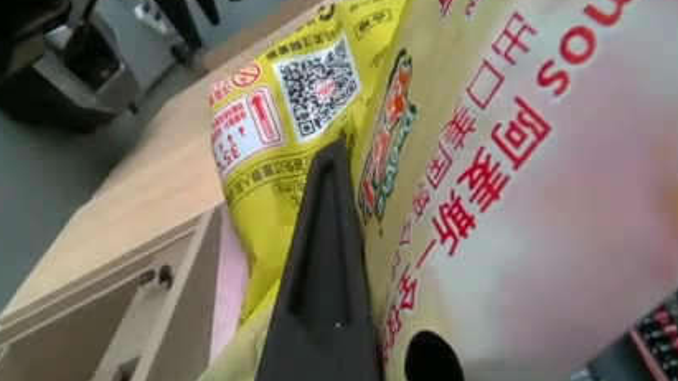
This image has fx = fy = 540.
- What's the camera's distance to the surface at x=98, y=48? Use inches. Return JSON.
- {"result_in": 66.0}
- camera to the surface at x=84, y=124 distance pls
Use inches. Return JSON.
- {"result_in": 66.1}
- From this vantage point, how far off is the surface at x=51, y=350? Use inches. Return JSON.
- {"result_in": 42.5}
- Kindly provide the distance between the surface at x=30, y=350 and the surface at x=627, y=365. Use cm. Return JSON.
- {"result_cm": 110.5}
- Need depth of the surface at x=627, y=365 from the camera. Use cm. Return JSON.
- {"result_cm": 44.0}
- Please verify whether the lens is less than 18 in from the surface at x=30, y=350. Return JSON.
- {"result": false}
